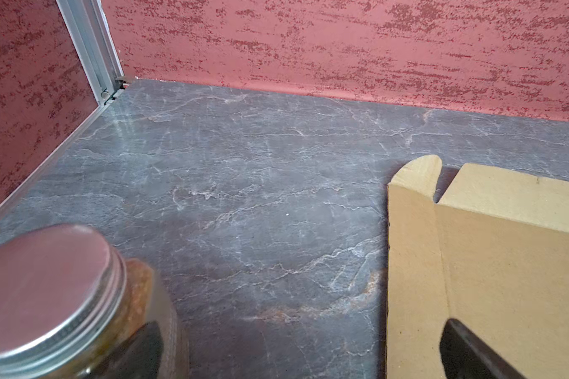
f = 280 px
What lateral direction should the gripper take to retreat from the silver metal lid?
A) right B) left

A)

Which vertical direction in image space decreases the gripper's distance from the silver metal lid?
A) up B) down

A)

